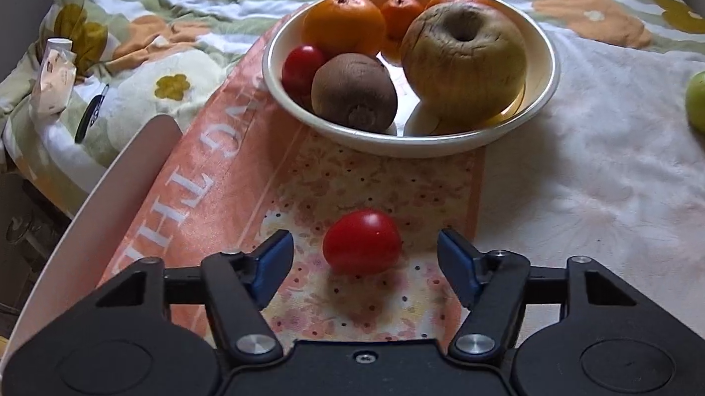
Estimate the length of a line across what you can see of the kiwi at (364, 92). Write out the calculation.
Physical span ≈ 4.7 cm
Edge pixels: (313, 81), (397, 100)
Span in pixels = √((397 − 313)² + (100 − 81)²) = 86 px
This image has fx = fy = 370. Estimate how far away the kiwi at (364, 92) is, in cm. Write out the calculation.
Distance from the camera = focal length × physical span ÷ span in pixels = 370 × 4.7 ÷ 86 = 20.2 cm
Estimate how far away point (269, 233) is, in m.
0.19
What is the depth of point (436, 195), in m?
0.20
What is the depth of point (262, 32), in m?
0.72
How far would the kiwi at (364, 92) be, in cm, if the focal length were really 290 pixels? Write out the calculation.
Distance from the camera = focal length × physical span ÷ span in pixels = 290 × 4.7 ÷ 86 = 15.8 cm
